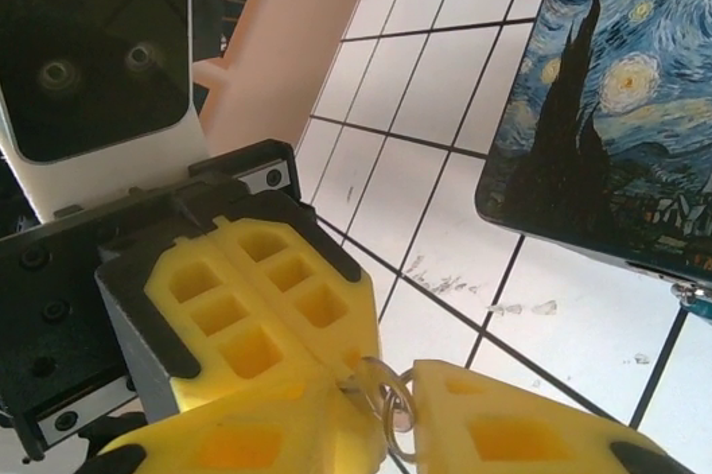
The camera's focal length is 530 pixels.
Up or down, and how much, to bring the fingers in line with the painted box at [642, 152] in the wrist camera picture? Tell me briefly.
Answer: 0.6 cm up.
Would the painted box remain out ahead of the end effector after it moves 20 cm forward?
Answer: No.
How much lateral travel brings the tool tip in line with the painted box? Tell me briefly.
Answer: Close to 9.0 cm to the right.
